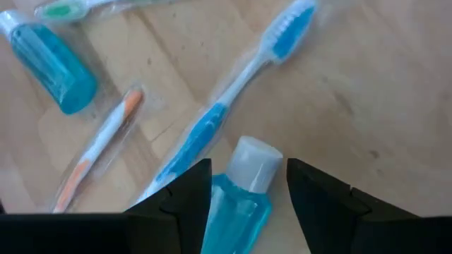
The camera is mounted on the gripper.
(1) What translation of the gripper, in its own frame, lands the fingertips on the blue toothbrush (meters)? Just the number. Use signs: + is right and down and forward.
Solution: -0.011, -0.023, 0.026
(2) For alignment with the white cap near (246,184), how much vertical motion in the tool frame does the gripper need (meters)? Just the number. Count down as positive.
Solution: 0.009
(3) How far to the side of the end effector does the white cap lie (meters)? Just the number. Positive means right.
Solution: -0.001
